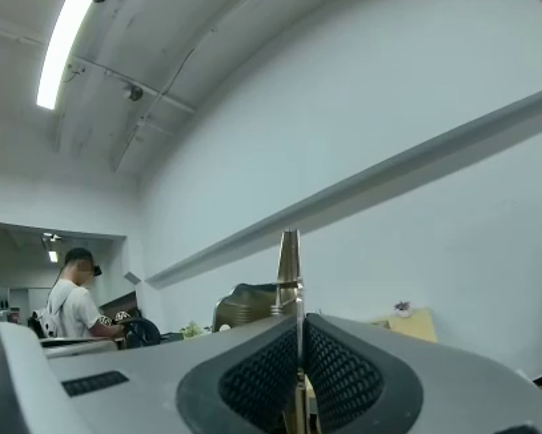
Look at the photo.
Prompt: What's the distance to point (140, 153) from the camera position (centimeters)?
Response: 280.8 centimeters.

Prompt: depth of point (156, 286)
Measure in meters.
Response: Maybe 2.763 meters.

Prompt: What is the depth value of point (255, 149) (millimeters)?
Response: Around 1469 millimeters.

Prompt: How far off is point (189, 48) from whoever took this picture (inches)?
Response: 64.5 inches or so.

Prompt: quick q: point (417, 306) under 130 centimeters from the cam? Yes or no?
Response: yes

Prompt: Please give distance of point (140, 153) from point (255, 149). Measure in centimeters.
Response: Just about 235.8 centimeters.

